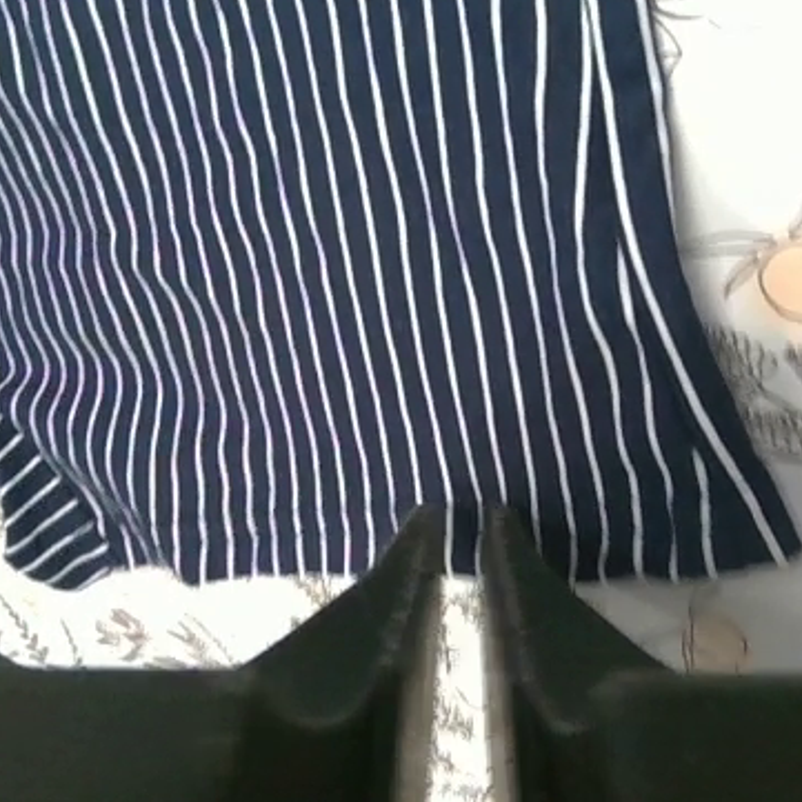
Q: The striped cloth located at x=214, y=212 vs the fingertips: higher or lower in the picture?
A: higher
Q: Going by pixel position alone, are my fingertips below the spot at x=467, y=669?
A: no
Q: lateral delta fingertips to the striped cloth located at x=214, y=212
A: 0.048 m to the left
